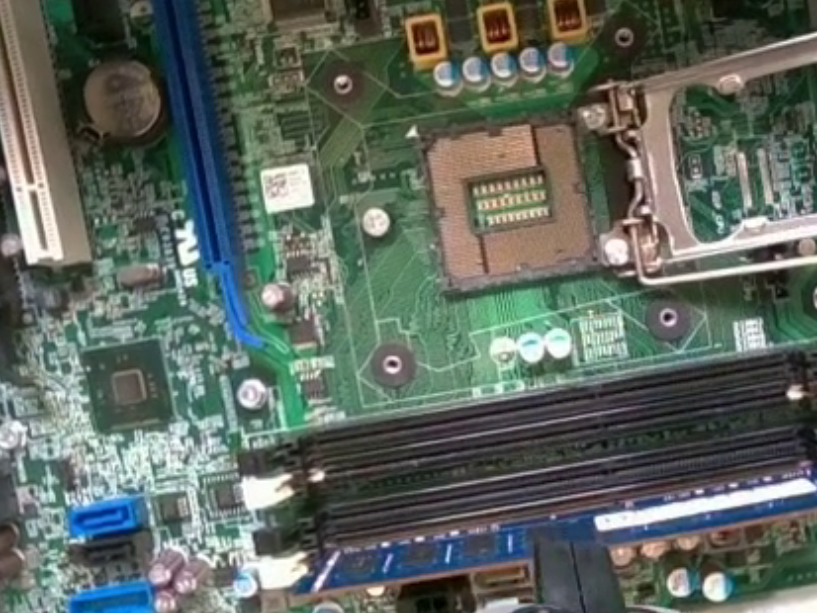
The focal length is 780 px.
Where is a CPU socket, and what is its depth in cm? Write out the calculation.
Position in the image: (505, 196)
Endpoints: (497, 128), (522, 279)
Apparent size = √((522 − 497)² + (279 − 128)²) = 153 px
Physical size ≈ 4.0 cm
Depth = focal length × physical size ÷ apparent size = 780 × 4.0 ÷ 153 = 20.4 cm
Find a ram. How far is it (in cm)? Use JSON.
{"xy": [732, 509], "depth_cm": 18.3}
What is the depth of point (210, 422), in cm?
21.1
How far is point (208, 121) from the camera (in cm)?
19.8
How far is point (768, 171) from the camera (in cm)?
20.8
